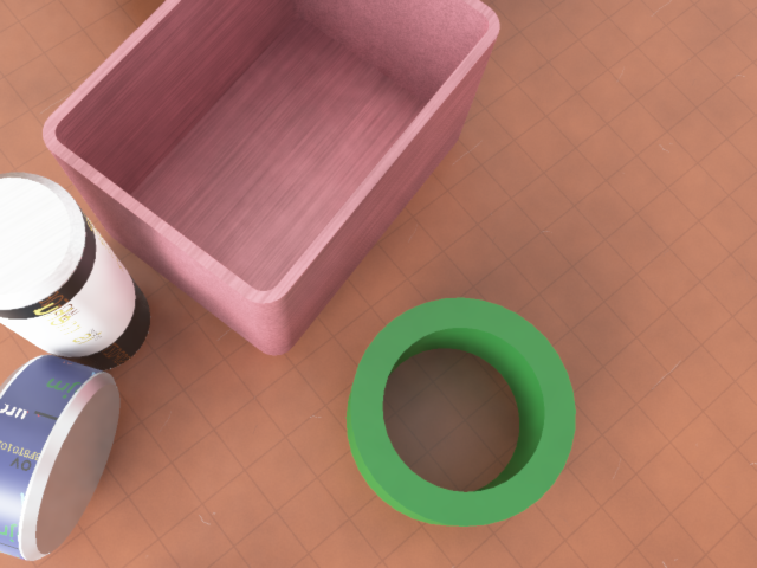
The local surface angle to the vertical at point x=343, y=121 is 90 degrees.
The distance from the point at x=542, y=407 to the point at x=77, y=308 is 21.1 cm.
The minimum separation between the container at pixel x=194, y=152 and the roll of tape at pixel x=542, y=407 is 3.5 cm.
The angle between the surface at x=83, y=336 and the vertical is 0 degrees.
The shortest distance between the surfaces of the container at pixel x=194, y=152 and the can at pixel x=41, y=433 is 5.6 cm.
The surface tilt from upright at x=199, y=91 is 0 degrees.
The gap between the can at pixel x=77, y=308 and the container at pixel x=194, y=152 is 1.2 cm.
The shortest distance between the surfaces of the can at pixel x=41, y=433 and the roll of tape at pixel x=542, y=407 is 10.8 cm.
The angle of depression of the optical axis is 73 degrees.
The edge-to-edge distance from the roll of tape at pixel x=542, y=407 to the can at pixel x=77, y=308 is 10.9 cm.
